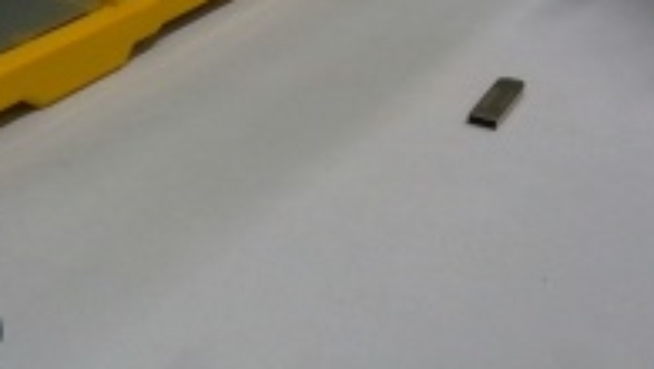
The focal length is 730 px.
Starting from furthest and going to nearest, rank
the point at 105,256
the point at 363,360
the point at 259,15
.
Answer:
the point at 259,15
the point at 105,256
the point at 363,360

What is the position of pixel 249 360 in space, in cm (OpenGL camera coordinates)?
(-2.1, -4.7, -19.4)

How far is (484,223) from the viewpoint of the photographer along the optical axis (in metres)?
0.240

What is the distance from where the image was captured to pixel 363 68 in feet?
1.104

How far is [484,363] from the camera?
0.631 ft

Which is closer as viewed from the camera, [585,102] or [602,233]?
[602,233]

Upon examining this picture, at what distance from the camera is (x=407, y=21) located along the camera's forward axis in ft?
1.244

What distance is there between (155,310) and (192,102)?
5.02 inches

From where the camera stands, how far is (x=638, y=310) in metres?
0.208

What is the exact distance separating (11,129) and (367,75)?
15.5 centimetres

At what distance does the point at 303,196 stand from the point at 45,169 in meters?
0.101

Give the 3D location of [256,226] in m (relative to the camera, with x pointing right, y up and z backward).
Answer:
(-0.024, -0.014, -0.241)

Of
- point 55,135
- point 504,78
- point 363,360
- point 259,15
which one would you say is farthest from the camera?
point 259,15

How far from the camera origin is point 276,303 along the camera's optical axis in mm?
211

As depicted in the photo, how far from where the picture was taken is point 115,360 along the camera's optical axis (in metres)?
0.194

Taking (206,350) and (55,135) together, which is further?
(55,135)

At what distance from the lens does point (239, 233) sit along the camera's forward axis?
0.239m

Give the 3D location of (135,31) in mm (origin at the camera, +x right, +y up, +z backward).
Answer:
(-92, 73, -344)

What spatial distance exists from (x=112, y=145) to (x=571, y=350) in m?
0.184

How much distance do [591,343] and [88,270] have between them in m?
0.148

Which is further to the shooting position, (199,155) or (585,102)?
(585,102)

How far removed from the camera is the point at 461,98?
310mm

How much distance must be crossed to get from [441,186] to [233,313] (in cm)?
9.1
